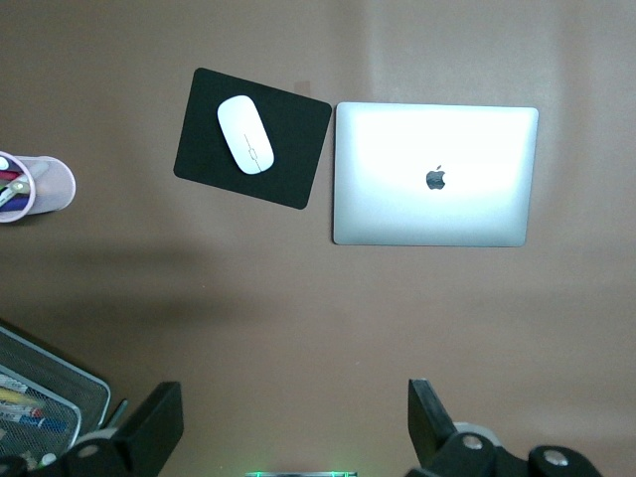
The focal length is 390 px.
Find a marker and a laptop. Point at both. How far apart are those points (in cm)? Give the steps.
Marker: pixel (50, 424), depth ≈ 59.1 cm
Laptop: pixel (431, 174), depth ≈ 58.4 cm
Offset across the image ≈ 70.2 cm
Depth offset = 59.1 - 58.4 = 0.7 cm
Straight-line distance = √(offset across the image² + depth offset²) = √(70.2² + 0.7²) = 70.2 cm
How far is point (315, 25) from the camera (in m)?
0.550
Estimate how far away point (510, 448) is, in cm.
67.5
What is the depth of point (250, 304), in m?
0.621
